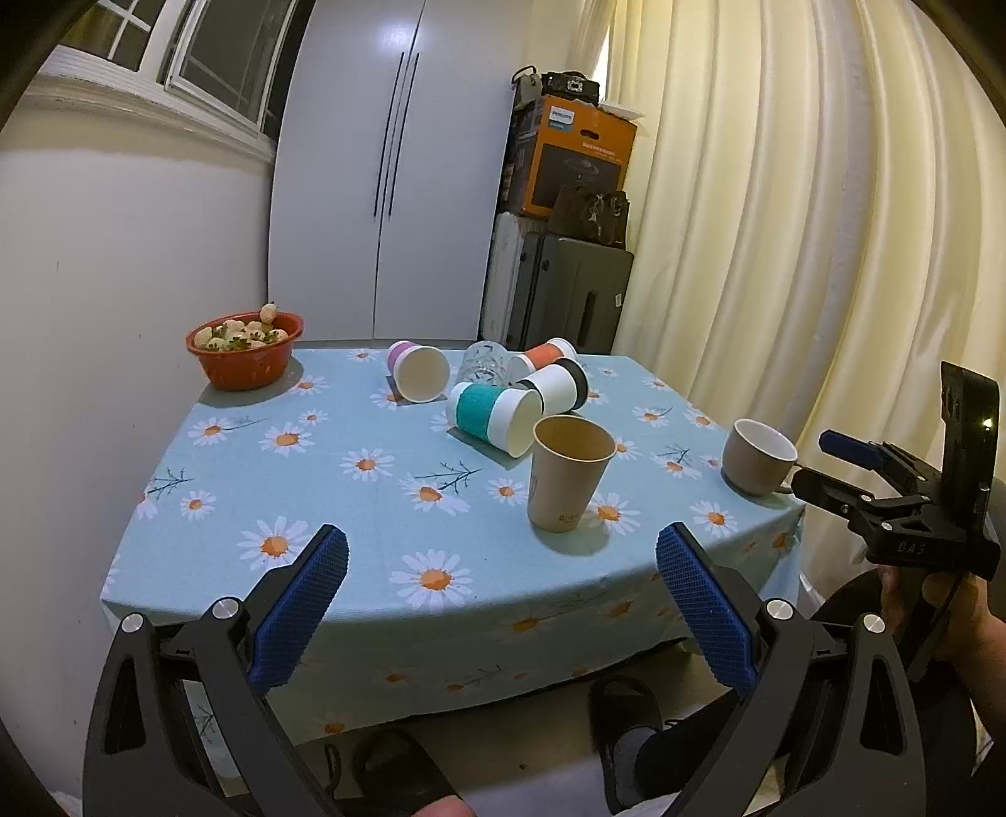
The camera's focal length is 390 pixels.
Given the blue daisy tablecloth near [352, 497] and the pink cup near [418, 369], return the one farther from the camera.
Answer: pink cup
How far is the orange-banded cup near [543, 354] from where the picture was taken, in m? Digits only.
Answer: 0.570
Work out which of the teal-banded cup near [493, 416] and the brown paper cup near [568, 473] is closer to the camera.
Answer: brown paper cup
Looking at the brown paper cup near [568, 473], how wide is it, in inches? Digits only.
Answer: 2.3
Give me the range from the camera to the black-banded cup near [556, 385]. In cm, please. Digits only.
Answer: 48.9
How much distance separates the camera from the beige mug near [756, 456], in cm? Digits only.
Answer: 39.3
